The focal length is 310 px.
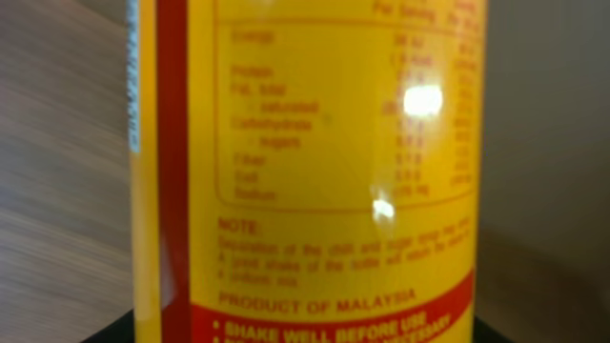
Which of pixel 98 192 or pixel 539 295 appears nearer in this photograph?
pixel 98 192

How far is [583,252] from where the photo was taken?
19.99 inches

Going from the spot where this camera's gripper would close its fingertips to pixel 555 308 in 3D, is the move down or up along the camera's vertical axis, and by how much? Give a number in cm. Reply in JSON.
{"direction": "down", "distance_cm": 17.3}

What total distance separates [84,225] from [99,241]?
0.054 ft

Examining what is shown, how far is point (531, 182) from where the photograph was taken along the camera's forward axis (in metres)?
0.416

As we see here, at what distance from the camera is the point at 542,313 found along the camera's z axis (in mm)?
437

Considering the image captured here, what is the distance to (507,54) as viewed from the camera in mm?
302

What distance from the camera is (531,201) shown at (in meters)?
0.443

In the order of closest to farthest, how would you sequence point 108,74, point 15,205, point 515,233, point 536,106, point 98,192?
point 15,205 → point 98,192 → point 108,74 → point 536,106 → point 515,233

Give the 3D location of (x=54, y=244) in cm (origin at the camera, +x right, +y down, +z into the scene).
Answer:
(-16.7, 5.0, 20.7)

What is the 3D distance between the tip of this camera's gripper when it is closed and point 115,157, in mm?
233

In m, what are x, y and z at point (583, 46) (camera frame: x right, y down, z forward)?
(0.261, -0.115, 0.284)

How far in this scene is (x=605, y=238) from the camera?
1.552 ft

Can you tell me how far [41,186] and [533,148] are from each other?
49.8 cm

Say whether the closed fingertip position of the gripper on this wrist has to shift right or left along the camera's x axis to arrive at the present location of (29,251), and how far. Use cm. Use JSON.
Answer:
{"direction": "left", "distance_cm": 17.7}

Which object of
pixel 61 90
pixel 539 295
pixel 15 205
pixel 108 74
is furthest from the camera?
pixel 539 295

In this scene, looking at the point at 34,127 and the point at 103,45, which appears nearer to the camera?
the point at 34,127

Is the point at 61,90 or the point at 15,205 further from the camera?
the point at 61,90

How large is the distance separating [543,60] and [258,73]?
360 mm

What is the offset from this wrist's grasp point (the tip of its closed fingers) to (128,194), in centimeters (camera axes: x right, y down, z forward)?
(-14.0, -1.5, 15.4)

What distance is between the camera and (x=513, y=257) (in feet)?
1.586

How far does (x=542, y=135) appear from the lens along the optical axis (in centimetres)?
36.1

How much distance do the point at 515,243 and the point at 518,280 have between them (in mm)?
78

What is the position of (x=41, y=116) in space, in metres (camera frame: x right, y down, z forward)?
(-0.212, -0.044, 0.249)

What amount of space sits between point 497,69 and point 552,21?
55 mm

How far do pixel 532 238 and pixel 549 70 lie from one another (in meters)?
0.320

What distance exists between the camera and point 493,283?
42.2 cm
